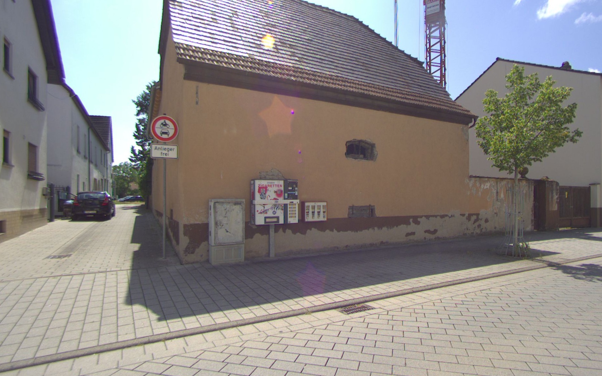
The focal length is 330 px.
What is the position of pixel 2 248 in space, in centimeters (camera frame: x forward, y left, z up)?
(843, 741, -145)

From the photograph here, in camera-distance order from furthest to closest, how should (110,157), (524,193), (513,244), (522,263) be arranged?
(110,157) > (524,193) > (513,244) > (522,263)

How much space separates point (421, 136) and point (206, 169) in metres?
7.06

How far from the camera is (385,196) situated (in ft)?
33.3

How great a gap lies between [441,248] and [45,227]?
44.9ft

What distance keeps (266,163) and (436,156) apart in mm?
6257

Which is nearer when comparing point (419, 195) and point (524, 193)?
point (419, 195)

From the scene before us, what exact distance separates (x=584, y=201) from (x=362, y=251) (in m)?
15.2

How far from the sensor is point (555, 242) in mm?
9921

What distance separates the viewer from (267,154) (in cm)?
834

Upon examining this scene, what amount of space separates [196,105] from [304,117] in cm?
276

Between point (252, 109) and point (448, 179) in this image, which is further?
point (448, 179)

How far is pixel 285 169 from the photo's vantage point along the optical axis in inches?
338

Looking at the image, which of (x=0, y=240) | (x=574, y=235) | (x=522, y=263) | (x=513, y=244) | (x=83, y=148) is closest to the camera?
(x=522, y=263)

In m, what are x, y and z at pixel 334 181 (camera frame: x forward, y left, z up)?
(9.28, -0.94, 0.17)

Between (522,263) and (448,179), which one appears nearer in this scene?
(522,263)

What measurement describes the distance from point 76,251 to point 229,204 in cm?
390

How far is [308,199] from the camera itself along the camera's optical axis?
28.3 ft

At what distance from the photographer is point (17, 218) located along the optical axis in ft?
38.0

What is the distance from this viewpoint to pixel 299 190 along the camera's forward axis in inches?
344

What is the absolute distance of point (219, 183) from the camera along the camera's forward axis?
25.5ft

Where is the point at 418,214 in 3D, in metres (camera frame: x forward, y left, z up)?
(10.84, -3.86, -0.84)

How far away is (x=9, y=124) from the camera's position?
431 inches
